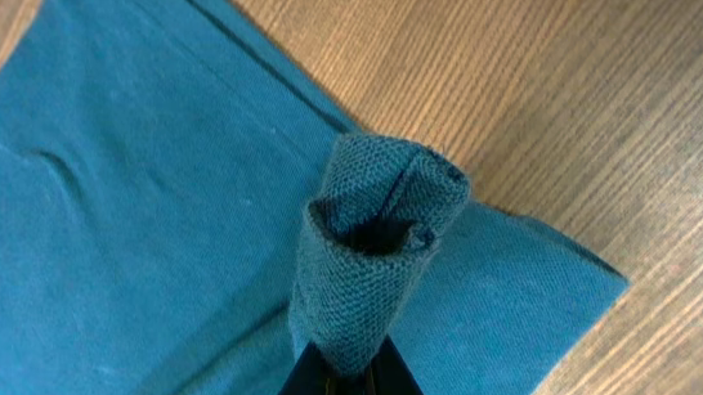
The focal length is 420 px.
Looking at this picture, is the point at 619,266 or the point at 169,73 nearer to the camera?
the point at 619,266

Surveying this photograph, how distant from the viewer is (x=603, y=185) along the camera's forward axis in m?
0.152

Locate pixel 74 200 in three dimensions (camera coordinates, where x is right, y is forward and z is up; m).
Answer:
(-0.153, 0.231, -0.001)

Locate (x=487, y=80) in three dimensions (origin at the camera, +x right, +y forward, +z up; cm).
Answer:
(5.3, 16.1, 4.6)

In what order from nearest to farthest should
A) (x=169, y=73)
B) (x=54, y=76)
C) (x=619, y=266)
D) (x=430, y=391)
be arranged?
(x=619, y=266) < (x=430, y=391) < (x=169, y=73) < (x=54, y=76)

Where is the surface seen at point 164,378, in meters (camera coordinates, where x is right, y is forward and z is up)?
(-0.098, 0.221, -0.095)

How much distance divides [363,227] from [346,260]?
1.5 centimetres

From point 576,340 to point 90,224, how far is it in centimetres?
24.2

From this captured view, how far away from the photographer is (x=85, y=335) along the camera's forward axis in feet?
0.776

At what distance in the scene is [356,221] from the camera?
3.24 inches

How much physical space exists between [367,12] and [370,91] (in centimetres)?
3.4

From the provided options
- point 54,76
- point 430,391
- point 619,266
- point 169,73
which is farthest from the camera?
point 54,76

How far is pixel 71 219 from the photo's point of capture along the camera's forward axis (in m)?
0.233

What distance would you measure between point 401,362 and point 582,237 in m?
0.115

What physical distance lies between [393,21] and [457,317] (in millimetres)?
124

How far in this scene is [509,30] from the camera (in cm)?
15.8

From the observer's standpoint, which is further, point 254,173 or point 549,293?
point 254,173

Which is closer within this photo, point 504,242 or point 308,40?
point 504,242

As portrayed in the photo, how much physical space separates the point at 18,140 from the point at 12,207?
4.0 centimetres

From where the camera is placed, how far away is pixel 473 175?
0.166 metres

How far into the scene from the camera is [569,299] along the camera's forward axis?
158 millimetres

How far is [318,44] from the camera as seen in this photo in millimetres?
181

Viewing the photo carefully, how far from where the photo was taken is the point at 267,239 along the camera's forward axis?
0.196 meters
